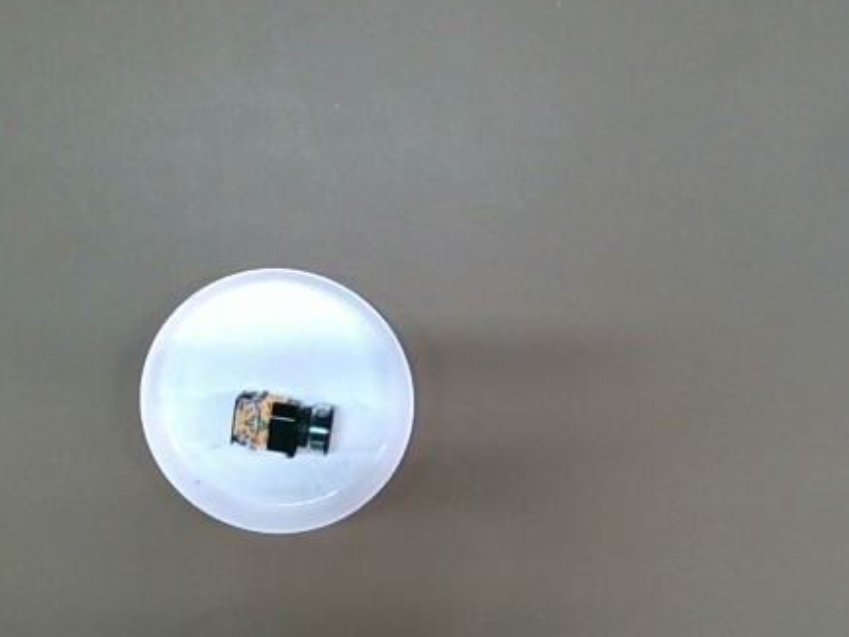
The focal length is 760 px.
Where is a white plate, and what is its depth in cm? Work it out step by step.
Location: (283, 332)
Endpoints: (140, 400), (412, 400)
Apparent size = 412 − 140 = 272 px
Actual size ≈ 18.5 cm
Distance from the camera = focal length × actual size ÷ apparent size = 760 × 18.5 ÷ 272 = 51.7 cm
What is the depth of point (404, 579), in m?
0.564
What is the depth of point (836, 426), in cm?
56.2
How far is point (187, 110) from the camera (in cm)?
49.1
